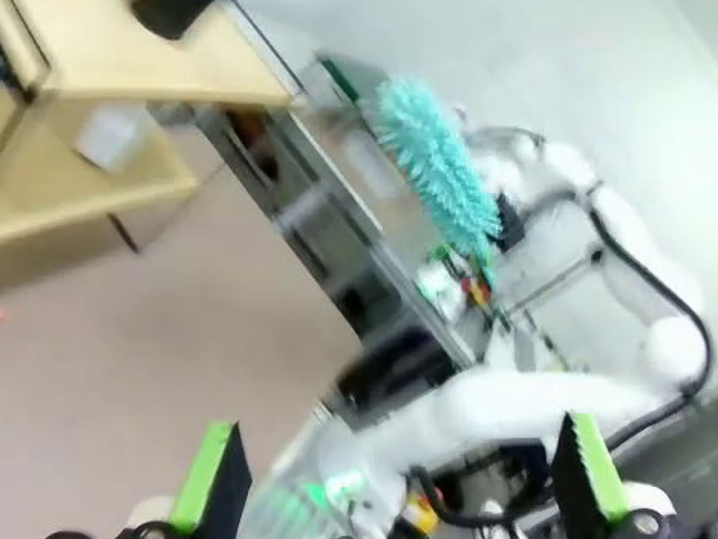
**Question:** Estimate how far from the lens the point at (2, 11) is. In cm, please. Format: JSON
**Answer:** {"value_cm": 29.8}

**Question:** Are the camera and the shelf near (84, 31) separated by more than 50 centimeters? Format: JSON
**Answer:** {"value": false}

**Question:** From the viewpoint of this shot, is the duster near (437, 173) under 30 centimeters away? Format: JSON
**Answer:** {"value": false}

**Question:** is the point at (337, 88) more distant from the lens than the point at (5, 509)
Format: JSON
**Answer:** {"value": true}

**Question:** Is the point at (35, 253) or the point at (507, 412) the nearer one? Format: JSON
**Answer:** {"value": "point at (35, 253)"}

